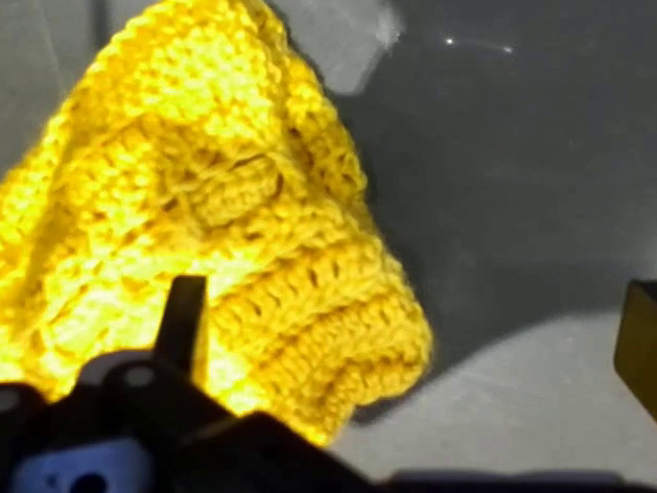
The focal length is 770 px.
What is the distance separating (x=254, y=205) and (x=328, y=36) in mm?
73

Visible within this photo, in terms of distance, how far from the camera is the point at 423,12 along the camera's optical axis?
0.845 ft

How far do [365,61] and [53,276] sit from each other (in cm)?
12.5

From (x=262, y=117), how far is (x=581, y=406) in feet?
0.499

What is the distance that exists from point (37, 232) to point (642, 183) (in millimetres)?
200

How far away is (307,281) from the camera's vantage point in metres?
0.230

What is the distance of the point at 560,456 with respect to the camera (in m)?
0.281

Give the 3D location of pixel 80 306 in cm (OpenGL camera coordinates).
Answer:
(-7.4, -1.8, -22.4)

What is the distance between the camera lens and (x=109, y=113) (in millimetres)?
230

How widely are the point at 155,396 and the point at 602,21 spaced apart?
207mm

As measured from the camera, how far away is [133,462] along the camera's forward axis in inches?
4.29

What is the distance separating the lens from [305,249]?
0.232 metres

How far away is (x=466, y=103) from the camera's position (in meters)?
0.262

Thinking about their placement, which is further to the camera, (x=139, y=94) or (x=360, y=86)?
(x=360, y=86)

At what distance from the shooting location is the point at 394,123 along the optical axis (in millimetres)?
264

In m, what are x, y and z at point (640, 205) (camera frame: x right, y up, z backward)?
(0.104, 0.014, -0.263)

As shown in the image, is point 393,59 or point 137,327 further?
point 393,59

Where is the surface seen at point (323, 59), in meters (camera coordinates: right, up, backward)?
(-0.002, 0.065, -0.262)

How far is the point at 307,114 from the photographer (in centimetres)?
24.6

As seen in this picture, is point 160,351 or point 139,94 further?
point 139,94

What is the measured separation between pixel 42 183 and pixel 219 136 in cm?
6.8

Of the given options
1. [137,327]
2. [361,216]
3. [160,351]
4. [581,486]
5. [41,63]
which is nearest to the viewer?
[581,486]

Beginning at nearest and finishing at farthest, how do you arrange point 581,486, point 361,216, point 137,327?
1. point 581,486
2. point 137,327
3. point 361,216
